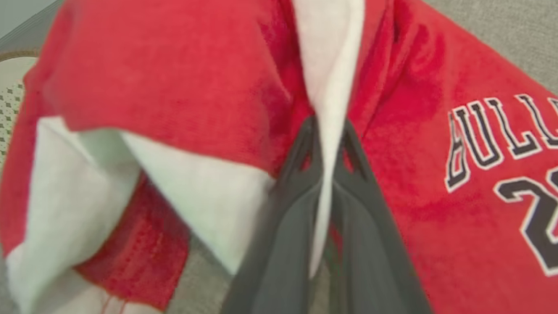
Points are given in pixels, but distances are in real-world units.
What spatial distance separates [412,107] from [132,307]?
106 mm

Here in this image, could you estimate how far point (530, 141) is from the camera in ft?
0.359

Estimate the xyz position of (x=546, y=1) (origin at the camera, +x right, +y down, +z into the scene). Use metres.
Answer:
(0.141, -0.081, 0.162)

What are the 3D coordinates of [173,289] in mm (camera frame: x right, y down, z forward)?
(-32, 40, 117)

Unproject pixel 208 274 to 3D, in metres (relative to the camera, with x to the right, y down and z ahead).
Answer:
(-0.022, 0.036, 0.118)

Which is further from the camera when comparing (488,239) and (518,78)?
(518,78)

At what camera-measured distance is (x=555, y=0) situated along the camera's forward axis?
0.161 m

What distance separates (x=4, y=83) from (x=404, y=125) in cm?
58.5

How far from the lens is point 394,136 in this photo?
11.4 centimetres

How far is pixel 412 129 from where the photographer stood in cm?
11.4

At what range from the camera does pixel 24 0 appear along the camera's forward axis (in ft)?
1.897

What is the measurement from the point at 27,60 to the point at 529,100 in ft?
1.936

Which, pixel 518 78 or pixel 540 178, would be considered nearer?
pixel 540 178

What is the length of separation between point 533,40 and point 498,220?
0.108 meters

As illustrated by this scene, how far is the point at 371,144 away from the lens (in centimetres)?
11.4

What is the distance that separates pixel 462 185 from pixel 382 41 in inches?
2.12

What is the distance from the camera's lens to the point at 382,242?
6.7 cm

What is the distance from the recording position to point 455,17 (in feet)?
0.522

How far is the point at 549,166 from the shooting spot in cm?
10.3
